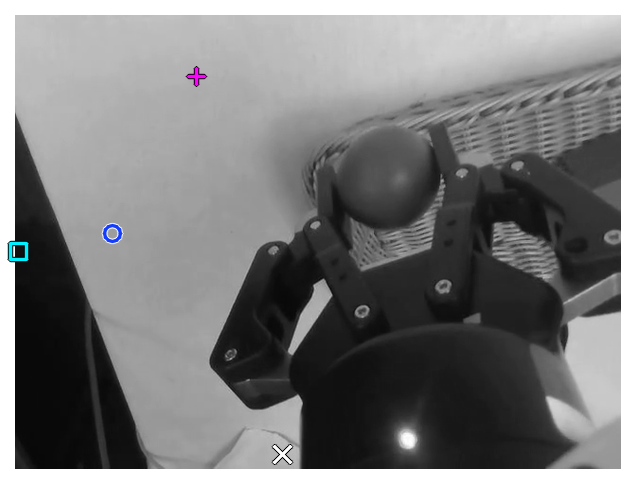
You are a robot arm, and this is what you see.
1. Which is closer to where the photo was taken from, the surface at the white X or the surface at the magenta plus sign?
In this photo, of the surface at the white X and the surface at the magenta plus sign, the one closer to the camera is the surface at the magenta plus sign.
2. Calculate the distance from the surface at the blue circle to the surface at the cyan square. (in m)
Measured in 3D, the distance from the surface at the blue circle to the surface at the cyan square is 1.074 m.
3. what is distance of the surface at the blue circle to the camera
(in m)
The image puts the surface at the blue circle at a depth of 0.518 m.
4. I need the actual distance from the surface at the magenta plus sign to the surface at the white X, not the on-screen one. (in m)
The estimated distance from the surface at the white X to the surface at the magenta plus sign is 0.485 m.
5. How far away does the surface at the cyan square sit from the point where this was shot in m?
From the lens, the surface at the cyan square is about 1.435 m away.
